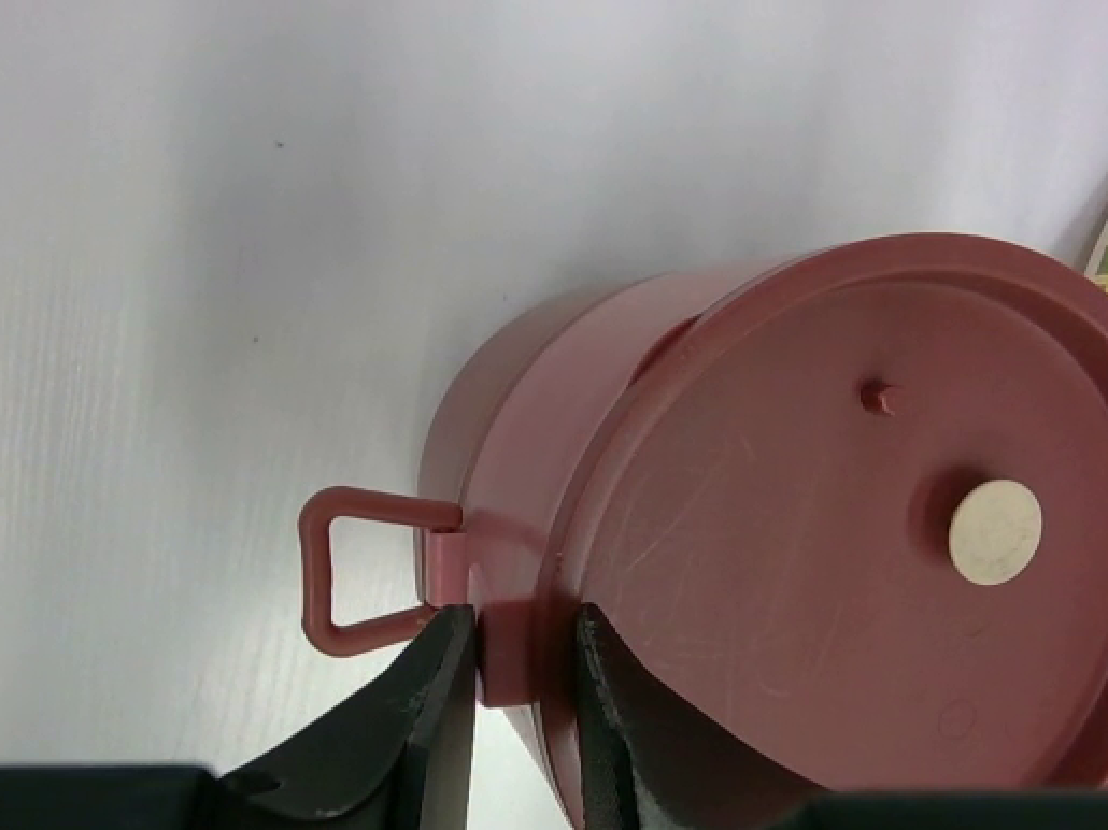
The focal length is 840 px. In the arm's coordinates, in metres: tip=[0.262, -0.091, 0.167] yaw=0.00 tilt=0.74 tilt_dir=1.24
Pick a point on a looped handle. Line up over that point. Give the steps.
Looped handle: at (358, 504)
Going straight down, the gripper lands at: (520, 625)
Gap right in the image ≈ -0.023 m
Gap up in the image ≈ 0.016 m
Image right, in the arm's axes = (cos(yaw), sin(yaw)) = (cos(0.00), sin(0.00)) = (1.000, 0.000)
Image up, in the arm's axes = (-sin(yaw), cos(yaw)) = (0.000, 1.000)
Move = gap right × image right + gap up × image up = -0.023 × (1.000, 0.000) + 0.016 × (0.000, 1.000) = (-0.023, 0.016) m
Target = tip + move = (0.262, -0.091) + (-0.023, 0.016) = (0.239, -0.075) m
Length of the move = √((-0.023)² + 0.016²) = 0.028 m
Lined up before moving (within 0.02 m)? 0.028 ≥ 0.02, so no
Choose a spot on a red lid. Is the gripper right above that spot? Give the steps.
Red lid: at (784, 474)
Going straight down, the gripper lands at: (520, 625)
Gap right in the image ≈ 0.048 m
Gap up in the image ≈ 0.026 m
Image right, in the arm's axes = (cos(yaw), sin(yaw)) = (cos(0.00), sin(0.00)) = (1.000, 0.000)
Image up, in the arm's axes = (-sin(yaw), cos(yaw)) = (0.000, 1.000)
Move = gap right × image right + gap up × image up = 0.048 × (1.000, 0.000) + 0.026 × (0.000, 1.000) = (0.048, 0.026) m
Target = tip + move = (0.262, -0.091) + (0.048, 0.026) = (0.310, -0.065) m
Length of the move = √(0.048² + 0.026²) = 0.055 m
Lined up (within 0.02 m)? 0.055 ≥ 0.02, so no
